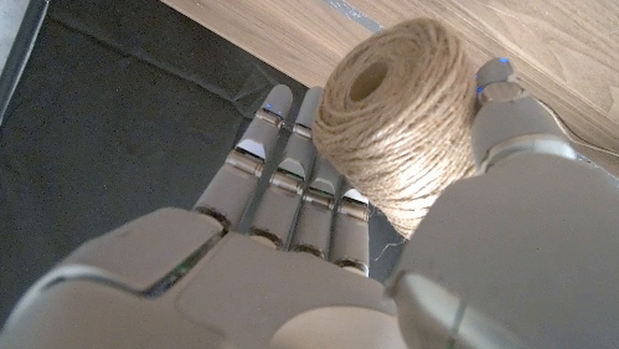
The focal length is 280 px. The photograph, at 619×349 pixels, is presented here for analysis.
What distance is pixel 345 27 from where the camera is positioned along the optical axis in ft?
1.09

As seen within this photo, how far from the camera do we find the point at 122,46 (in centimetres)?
54.4

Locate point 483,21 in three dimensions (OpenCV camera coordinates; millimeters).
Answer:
(149, -120, 234)

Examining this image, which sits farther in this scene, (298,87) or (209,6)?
(298,87)

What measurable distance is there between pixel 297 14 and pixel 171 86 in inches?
12.30

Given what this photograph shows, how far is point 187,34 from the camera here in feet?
1.81

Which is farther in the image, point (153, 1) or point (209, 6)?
point (153, 1)

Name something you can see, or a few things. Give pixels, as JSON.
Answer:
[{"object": "spool", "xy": [402, 111]}]

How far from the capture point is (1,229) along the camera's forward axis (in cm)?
52.2

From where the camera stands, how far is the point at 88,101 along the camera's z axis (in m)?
0.54

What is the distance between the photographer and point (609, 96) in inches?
9.27

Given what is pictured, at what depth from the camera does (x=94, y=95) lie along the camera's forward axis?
539 mm

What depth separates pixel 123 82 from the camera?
0.54m

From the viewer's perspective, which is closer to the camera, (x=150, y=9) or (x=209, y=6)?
(x=209, y=6)

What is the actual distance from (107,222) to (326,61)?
0.48 meters

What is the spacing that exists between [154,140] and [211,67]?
16.8 cm

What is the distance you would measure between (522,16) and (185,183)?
0.54 metres

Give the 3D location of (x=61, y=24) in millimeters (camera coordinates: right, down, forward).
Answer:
(-447, -250, 539)
